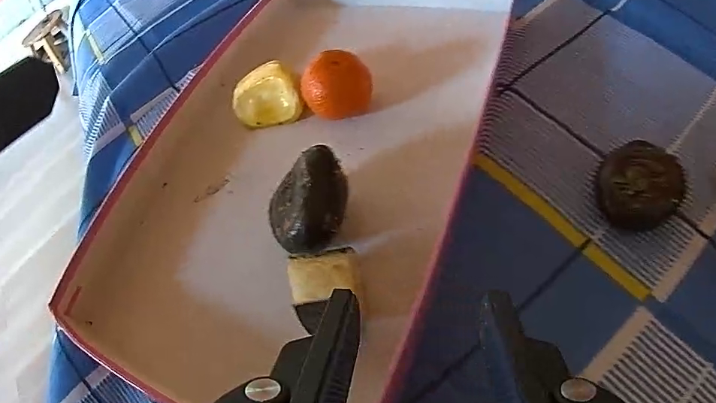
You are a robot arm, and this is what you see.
Before I pick it up, is the dark wrinkled fruit at (309, 198) wider than 21 mm? Write 1 for yes and 0 for no.
1

What depth would a depth sensor at the camera report for the pink-rimmed tray at (172, 289) in mm? Roughly is fine. Just the number.
211

